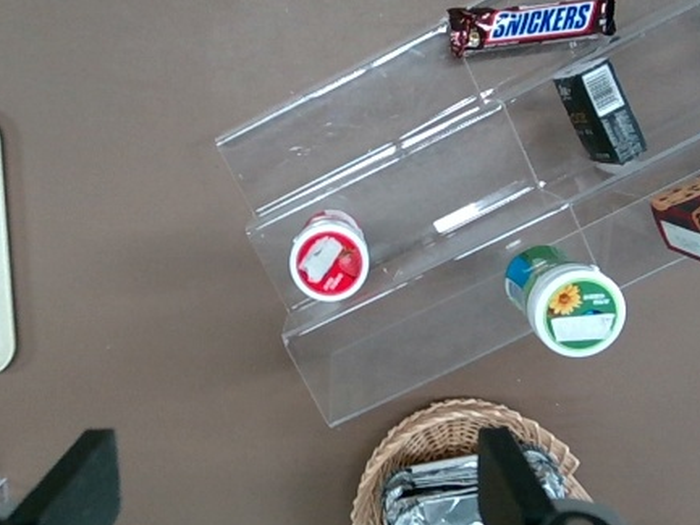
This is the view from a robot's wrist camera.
pixel [597, 288] vs pixel [647, 296] closest: pixel [597, 288]
nearer of pixel [619, 309] and pixel [603, 146]: pixel [619, 309]
depth to pixel [316, 524]: 65.1 centimeters
pixel [442, 173] distance to camera: 56.9 centimeters
pixel [278, 328] distance from viewpoint: 60.6 centimeters
straight-line distance pixel [316, 524] to pixel [442, 173]: 36.4 centimeters
